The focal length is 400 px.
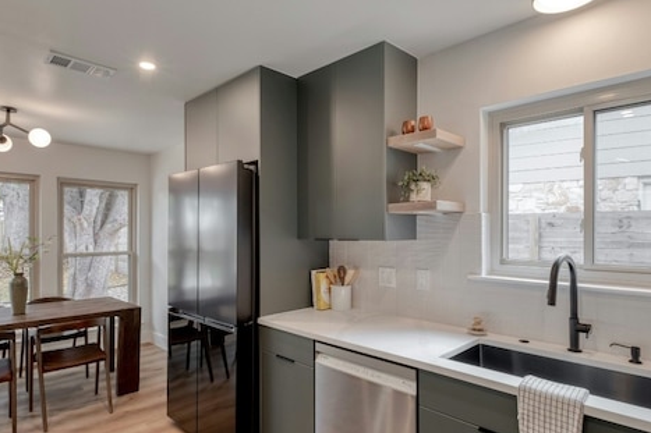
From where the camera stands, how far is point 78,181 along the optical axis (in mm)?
4573

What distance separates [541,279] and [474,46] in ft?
4.13

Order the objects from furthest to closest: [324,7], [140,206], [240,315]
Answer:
1. [140,206]
2. [240,315]
3. [324,7]

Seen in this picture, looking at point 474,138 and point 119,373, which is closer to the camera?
point 474,138

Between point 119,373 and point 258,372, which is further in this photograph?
point 119,373

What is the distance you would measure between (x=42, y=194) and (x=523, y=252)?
15.3ft

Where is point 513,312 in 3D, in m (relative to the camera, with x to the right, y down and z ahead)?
(0.93, 0.48, 1.95)

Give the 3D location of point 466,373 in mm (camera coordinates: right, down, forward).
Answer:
(522, 588, 1448)

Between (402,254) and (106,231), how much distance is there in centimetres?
397

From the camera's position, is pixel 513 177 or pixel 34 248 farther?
pixel 34 248

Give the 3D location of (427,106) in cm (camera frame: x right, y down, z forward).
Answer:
(59, -63, 236)

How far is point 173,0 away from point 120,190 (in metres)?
3.73

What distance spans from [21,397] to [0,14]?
3068 millimetres

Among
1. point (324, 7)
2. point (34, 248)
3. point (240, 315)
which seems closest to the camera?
point (324, 7)

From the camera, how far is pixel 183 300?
8.83 ft

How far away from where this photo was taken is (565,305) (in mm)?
1807

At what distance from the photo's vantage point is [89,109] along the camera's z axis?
3.29 m

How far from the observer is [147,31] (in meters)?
2.07

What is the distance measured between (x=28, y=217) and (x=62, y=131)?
1.08 metres

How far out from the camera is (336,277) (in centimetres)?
266

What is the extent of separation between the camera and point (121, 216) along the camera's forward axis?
497 centimetres

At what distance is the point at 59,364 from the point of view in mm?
2949

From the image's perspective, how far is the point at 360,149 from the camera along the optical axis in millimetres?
2268
